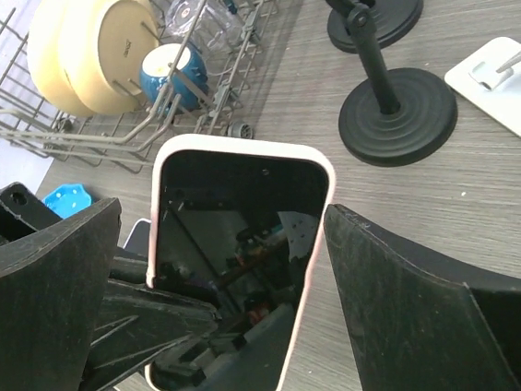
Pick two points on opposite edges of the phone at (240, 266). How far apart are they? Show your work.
Real size ~ 7.6 cm
Edges: (148, 260), (312, 271)
Size in the image = sqrt((312 - 148)**2 + (271 - 260)**2) = 164 px
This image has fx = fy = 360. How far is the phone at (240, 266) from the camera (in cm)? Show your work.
Depth = focal length * real size / size in the image = 360 * 7.6 / 164 = 16.7 cm
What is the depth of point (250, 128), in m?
0.463
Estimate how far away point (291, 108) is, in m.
0.456
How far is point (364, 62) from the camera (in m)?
0.304
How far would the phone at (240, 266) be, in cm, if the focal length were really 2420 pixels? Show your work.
Depth = focal length * real size / size in the image = 2420 * 7.6 / 164 = 112.1 cm
